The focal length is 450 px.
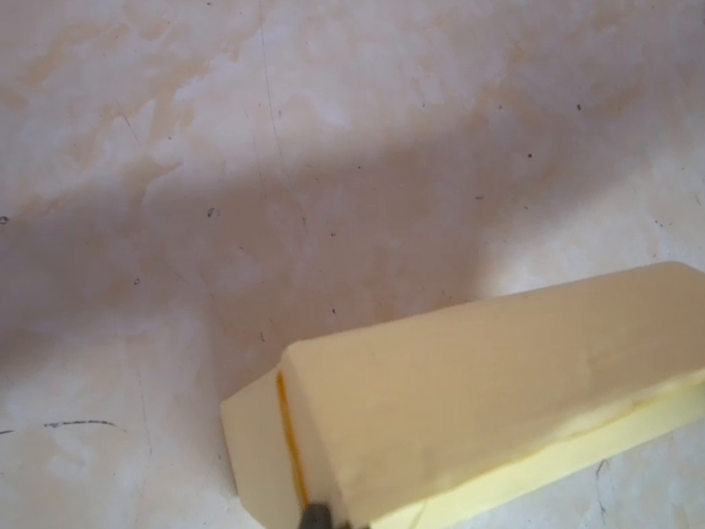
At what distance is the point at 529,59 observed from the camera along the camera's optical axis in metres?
0.296

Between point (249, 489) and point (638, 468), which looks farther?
point (638, 468)

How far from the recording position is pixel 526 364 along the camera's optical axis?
0.114 metres

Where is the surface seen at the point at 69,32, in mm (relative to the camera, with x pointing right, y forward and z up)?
(-118, 187, 90)

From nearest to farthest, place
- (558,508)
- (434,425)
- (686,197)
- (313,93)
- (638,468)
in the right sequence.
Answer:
(434,425) → (313,93) → (558,508) → (638,468) → (686,197)

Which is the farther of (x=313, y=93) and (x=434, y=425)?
(x=313, y=93)

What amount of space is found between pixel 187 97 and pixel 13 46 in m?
0.068

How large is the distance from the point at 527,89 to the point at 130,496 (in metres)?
0.294

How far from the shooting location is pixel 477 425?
98 millimetres

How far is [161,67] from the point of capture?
20.0cm

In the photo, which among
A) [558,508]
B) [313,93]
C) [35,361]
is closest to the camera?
[35,361]

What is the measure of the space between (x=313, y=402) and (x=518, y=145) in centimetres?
23.4

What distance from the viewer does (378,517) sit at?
0.267 ft

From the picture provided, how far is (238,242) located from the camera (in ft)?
0.667

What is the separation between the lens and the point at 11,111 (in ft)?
0.571

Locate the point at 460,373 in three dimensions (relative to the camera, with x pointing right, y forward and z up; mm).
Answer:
(25, 108, -24)

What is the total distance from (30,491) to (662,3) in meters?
0.485

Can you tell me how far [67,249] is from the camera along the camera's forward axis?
175mm

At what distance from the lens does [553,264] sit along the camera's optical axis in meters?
0.279

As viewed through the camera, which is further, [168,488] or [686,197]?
[686,197]

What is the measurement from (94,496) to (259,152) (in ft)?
0.488

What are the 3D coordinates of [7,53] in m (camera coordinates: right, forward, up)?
(-0.137, 0.176, 0.078)

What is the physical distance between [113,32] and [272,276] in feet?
0.393
